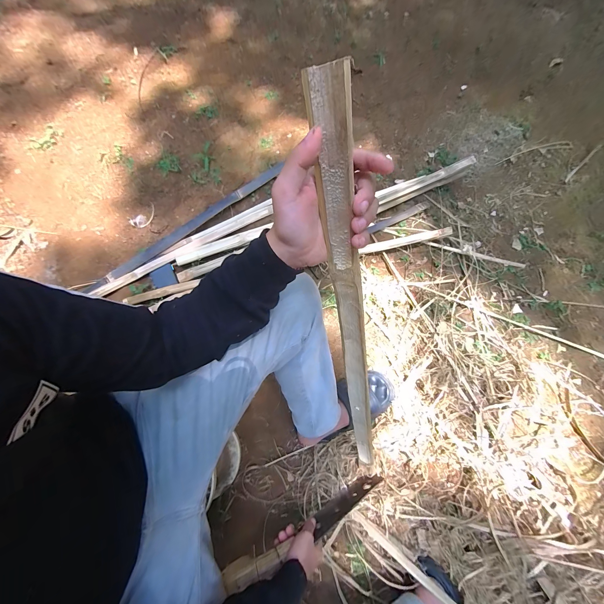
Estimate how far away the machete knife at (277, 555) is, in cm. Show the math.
Edge pixels: (224, 588), (382, 480)
True size across the view ≈ 40.1 cm
Apparent size = sqrt((382 - 224)^2 + (588 - 480)^2) = 191 px
Focal length ≈ 260 px
Distance = focal length * true size / apparent size = 260 * 40.1 / 191 = 54.6 cm
